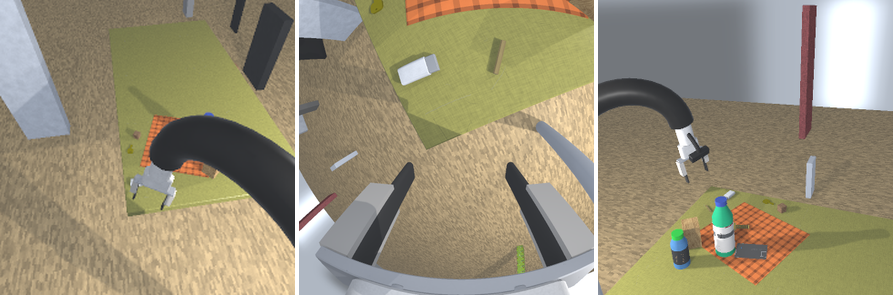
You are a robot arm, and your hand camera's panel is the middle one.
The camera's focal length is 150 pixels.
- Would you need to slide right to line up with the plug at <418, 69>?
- Nope
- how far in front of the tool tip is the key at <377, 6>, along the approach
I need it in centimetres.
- 7.8 cm
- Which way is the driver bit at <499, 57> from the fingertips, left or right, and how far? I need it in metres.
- 0.042 m right
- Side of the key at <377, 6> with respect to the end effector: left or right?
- Left
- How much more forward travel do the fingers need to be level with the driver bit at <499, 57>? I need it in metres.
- 0.053 m
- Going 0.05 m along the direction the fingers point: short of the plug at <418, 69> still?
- Yep
